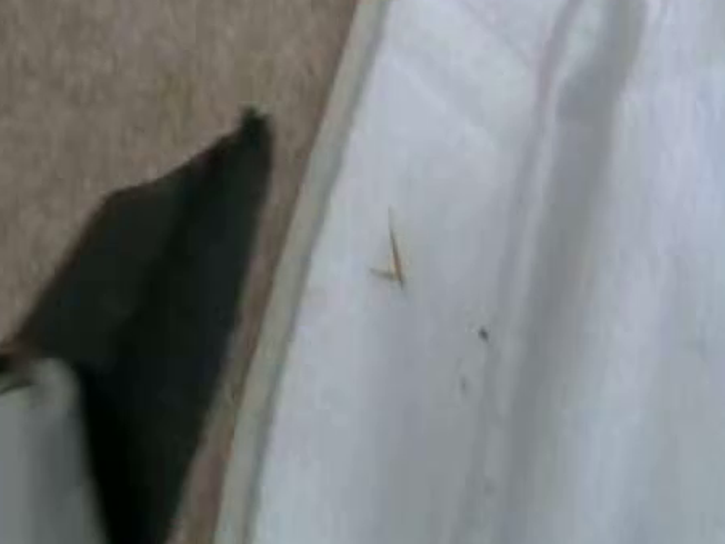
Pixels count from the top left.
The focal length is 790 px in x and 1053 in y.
> Please tell me the depth of the slipper seen at [562, 263] as seen from the camera.
6.2 inches
> If I'm looking through this camera, how far away is the surface at [499, 56]?
6.7 inches
> Range to the surface at [411, 92]?
6.8 inches
> In this photo, does the surface at [12, 211] lie less than 3 inches from the point the shot was taken from?
No
